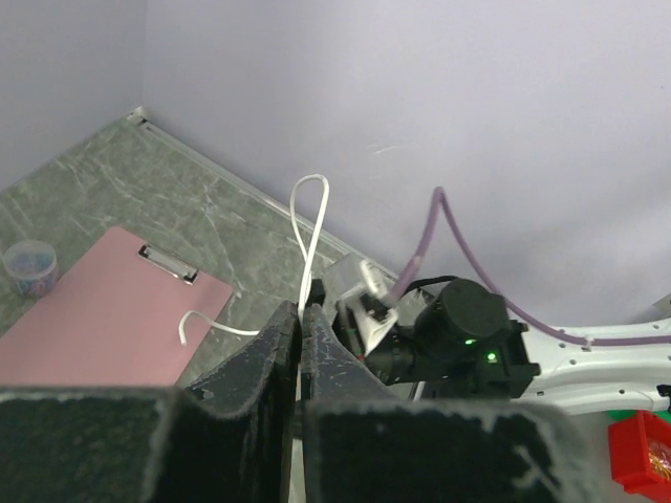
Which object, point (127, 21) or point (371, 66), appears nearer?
point (371, 66)

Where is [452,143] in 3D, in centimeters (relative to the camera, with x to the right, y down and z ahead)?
(17.9, -16.7, 70.4)

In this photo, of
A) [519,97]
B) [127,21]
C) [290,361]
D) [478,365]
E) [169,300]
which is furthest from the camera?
[127,21]

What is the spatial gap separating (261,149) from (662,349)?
673mm

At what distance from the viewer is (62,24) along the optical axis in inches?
23.91

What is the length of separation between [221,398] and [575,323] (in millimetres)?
908

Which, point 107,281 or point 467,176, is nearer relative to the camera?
point 107,281

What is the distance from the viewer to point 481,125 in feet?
2.195

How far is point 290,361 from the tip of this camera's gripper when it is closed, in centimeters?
5.1

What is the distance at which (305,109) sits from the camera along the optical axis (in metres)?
0.758

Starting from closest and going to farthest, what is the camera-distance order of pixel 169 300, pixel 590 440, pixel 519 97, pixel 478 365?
pixel 478 365
pixel 519 97
pixel 169 300
pixel 590 440

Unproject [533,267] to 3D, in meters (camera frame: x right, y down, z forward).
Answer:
(0.344, 0.028, 0.799)

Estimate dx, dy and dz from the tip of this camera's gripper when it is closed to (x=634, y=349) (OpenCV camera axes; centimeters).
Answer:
(30.8, 7.9, 30.5)

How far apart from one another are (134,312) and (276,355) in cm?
61.5

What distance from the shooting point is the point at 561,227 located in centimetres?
73.0

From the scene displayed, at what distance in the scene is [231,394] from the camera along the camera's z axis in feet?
0.239

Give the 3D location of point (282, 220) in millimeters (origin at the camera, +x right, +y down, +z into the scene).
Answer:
(-100, -58, 847)

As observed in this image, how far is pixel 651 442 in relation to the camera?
31.23 inches

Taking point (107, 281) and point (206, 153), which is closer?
point (107, 281)

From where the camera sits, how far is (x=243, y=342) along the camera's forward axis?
2.226 ft

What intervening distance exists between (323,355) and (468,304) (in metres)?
0.325

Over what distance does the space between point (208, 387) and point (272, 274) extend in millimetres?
697

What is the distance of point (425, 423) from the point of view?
33mm

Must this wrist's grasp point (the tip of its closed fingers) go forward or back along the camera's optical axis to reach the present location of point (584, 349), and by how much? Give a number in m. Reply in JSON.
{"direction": "forward", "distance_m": 0.308}

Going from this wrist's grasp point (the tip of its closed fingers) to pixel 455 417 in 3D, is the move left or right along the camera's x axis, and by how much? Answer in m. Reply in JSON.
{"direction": "right", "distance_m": 0.020}

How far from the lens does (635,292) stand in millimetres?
758

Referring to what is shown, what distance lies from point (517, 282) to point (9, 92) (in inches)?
33.47
